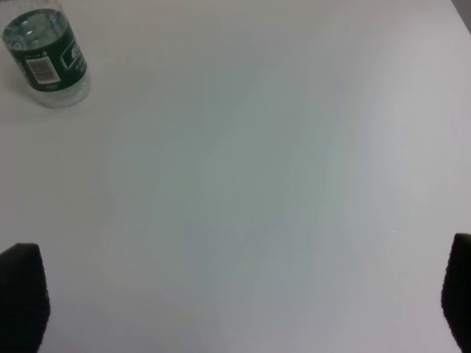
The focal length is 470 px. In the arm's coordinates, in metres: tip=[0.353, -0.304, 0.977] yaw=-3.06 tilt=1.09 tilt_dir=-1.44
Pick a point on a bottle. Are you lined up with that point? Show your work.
Bottle: pixel (40, 53)
Where the gripper would land if it went straight down: below the image
Offset right in the image ≈ -0.178 m
Offset up in the image ≈ 0.280 m
Image right, in the arm's axes = (cos(yaw), sin(yaw)) = (cos(-3.06), sin(-3.06)) = (-0.997, -0.082)
Image up, in the arm's axes = (-sin(yaw), cos(yaw)) = (0.082, -0.997)
Move = offset right · image right + offset up · image up = -0.178 · (-0.997, -0.082) + 0.280 · (0.082, -0.997) = (0.200, -0.265) m
Target = tip + move = (0.353, -0.304) + (0.200, -0.265) = (0.553, -0.569) m
Length of the move = √(0.200² + (-0.265)²) = 0.332 m
Lined up (within 0.02 m)? 0.332 ≥ 0.02, so no
